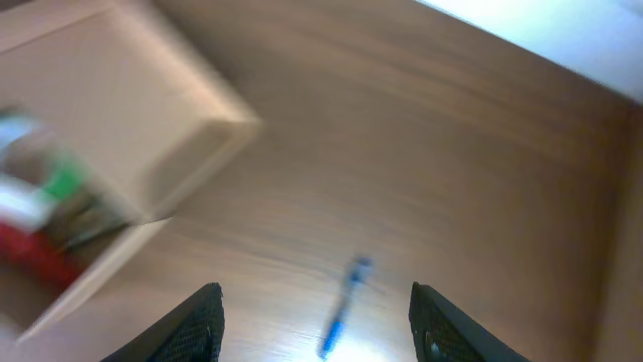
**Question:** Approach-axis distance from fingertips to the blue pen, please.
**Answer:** 28.2 cm ahead.

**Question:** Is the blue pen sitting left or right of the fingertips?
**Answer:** I'm going with right.

